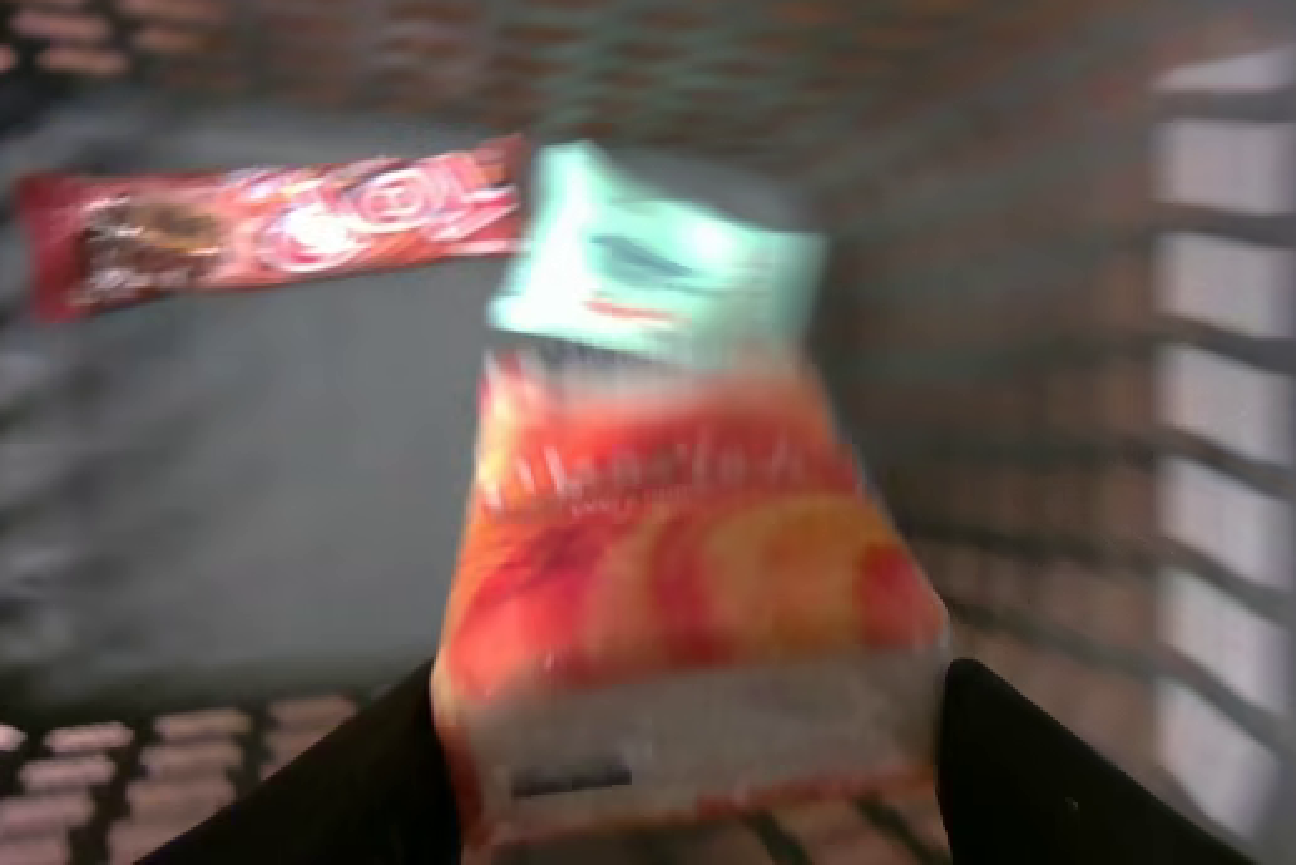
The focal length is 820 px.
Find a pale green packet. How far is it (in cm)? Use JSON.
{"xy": [650, 277], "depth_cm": 35.9}
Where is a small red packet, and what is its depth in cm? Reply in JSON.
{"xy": [136, 236], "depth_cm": 29.2}
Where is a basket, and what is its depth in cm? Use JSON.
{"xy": [1061, 129], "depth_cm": 27.5}
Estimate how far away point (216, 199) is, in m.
0.301
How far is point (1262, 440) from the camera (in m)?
0.234
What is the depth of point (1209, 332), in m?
0.248
